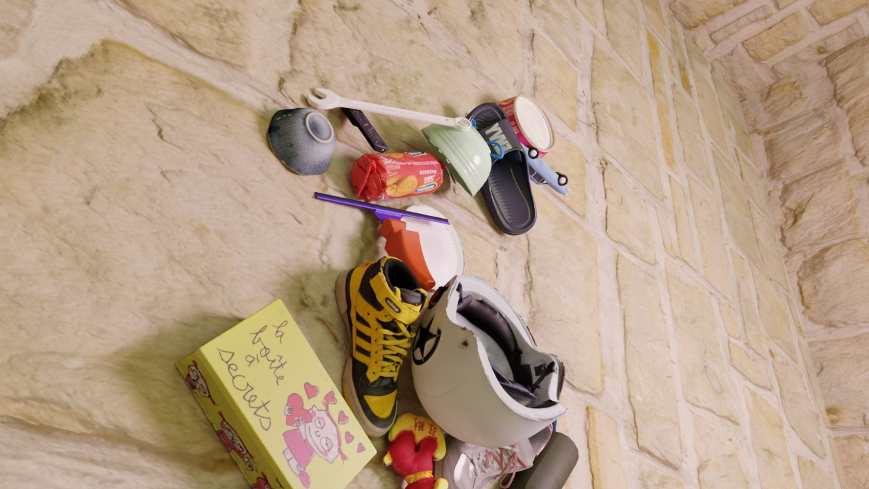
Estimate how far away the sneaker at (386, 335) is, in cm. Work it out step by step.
Edges: (373, 261), (385, 433)
Actual size parallel to the image plane ≈ 23.1 cm
Size in the image = √((385 − 373)² + (433 − 261)²) = 172 px
Focal length ≈ 620 px
Distance from the camera = focal length × actual size ÷ size in the image = 620 × 23.1 ÷ 172 = 83.3 cm
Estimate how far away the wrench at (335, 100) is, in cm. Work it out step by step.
Edges: (306, 96), (470, 121)
Actual size parallel to the image plane ≈ 27.1 cm
Size in the image = √((470 − 306)² + (121 − 96)²) = 166 px
Distance from the camera = focal length × actual size ÷ size in the image = 620 × 27.1 ÷ 166 = 101.2 cm
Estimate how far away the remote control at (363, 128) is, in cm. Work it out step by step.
Edges: (349, 108), (384, 152)
Actual size parallel to the image plane ≈ 8.9 cm
Size in the image = √((384 − 349)² + (152 − 108)²) = 56 px
Distance from the camera = focal length × actual size ÷ size in the image = 620 × 8.9 ÷ 56 = 98.5 cm
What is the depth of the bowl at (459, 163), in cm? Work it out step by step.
Edges: (424, 127), (477, 193)
Actual size parallel to the image plane ≈ 15.0 cm
Size in the image = √((477 − 424)² + (193 − 127)²) = 85 px
Distance from the camera = focal length × actual size ÷ size in the image = 620 × 15.0 ÷ 85 = 109.4 cm
